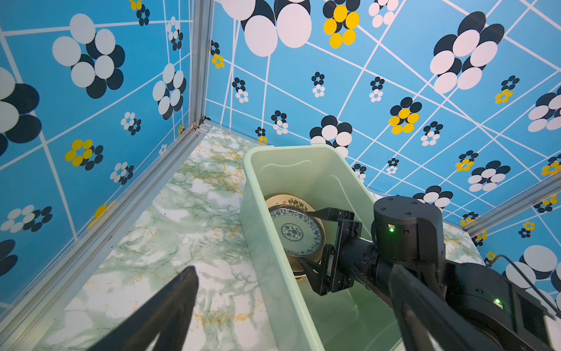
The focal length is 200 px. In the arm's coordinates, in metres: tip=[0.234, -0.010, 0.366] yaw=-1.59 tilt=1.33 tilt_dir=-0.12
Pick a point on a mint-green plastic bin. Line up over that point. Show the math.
Mint-green plastic bin: pixel (345, 319)
Where the gripper would land: below the image
Offset right in the image ≈ 0.272 m
Offset up in the image ≈ 0.072 m
Image right, in the arm's axes = (cos(yaw), sin(yaw)) = (cos(-1.59), sin(-1.59)) = (-0.019, -1.000)
Image up, in the arm's axes = (-sin(yaw), cos(yaw)) = (1.000, -0.019)
Move = offset right × image right + offset up × image up = 0.272 × (-0.019, -1.000) + 0.072 × (1.000, -0.019) = (0.067, -0.273) m
Target = tip + move = (0.234, -0.010) + (0.067, -0.273) = (0.301, -0.283) m
Distance to move = √(0.067² + (-0.273)²) = 0.281 m
Lined up before moving (within 0.02 m)? 0.281 ≥ 0.02, so no
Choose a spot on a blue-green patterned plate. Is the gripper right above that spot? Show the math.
Blue-green patterned plate: pixel (299, 228)
Where the gripper would land: below the image
Offset right in the image ≈ 0.145 m
Offset up in the image ≈ 0.225 m
Image right, in the arm's axes = (cos(yaw), sin(yaw)) = (cos(-1.59), sin(-1.59)) = (-0.019, -1.000)
Image up, in the arm's axes = (-sin(yaw), cos(yaw)) = (1.000, -0.019)
Move = offset right × image right + offset up × image up = 0.145 × (-0.019, -1.000) + 0.225 × (1.000, -0.019) = (0.222, -0.149) m
Target = tip + move = (0.234, -0.010) + (0.222, -0.149) = (0.456, -0.159) m
Distance to move = √(0.222² + (-0.149)²) = 0.267 m
Lined up (within 0.02 m)? 0.267 ≥ 0.02, so no
